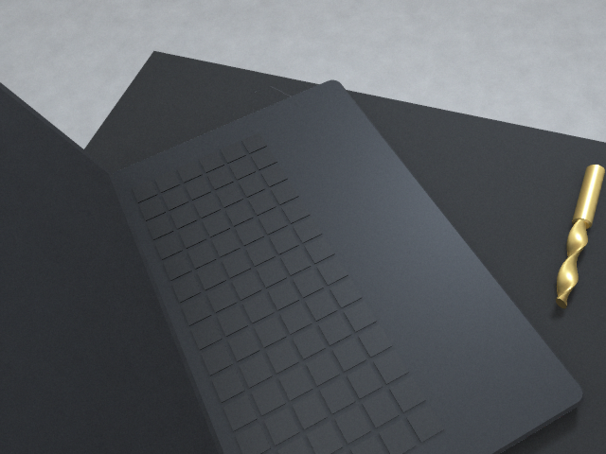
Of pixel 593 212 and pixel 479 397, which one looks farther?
pixel 593 212

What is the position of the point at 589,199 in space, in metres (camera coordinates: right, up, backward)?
(0.207, 0.020, -0.387)

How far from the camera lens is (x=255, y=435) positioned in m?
0.318

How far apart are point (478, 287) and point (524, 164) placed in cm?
12.5

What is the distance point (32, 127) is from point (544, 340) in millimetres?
350

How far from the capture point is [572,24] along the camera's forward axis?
155.6cm

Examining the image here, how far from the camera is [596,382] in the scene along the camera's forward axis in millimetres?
333

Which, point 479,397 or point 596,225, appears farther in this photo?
point 596,225

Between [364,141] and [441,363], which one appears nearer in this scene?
[441,363]

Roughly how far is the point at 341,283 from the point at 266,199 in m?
0.090

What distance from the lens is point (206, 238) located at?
1.290ft

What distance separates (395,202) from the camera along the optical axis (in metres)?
0.396

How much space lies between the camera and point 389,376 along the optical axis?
330mm

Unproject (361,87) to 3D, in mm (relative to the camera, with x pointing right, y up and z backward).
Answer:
(162, 389, -1492)

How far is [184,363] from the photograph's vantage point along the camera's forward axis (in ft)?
1.114

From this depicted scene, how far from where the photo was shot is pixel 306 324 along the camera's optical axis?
35.2 centimetres

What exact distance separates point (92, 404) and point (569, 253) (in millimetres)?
316

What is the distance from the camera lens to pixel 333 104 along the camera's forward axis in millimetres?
452

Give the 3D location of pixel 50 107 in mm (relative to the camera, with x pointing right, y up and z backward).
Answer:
(-731, 347, -1550)

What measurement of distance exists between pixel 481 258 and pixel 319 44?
4.398 ft

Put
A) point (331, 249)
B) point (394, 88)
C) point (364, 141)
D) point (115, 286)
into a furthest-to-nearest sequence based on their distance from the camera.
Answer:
point (394, 88)
point (364, 141)
point (331, 249)
point (115, 286)

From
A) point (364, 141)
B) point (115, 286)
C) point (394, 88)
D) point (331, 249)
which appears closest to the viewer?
point (115, 286)

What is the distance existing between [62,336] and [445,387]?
218 mm
